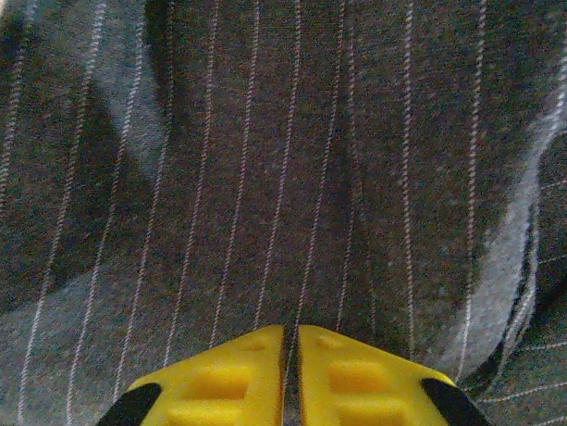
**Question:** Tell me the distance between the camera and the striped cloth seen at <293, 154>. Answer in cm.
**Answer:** 10.4

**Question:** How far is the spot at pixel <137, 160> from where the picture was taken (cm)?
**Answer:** 10.6

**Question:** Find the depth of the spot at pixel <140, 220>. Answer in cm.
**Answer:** 10.9

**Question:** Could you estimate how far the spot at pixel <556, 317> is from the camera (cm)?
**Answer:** 9.2

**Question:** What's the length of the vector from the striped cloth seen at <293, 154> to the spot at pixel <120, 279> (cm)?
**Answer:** 6.4

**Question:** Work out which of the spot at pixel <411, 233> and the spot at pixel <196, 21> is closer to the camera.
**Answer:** spot at pixel <411, 233>

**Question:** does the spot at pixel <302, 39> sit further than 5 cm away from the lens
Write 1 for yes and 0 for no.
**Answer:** 1

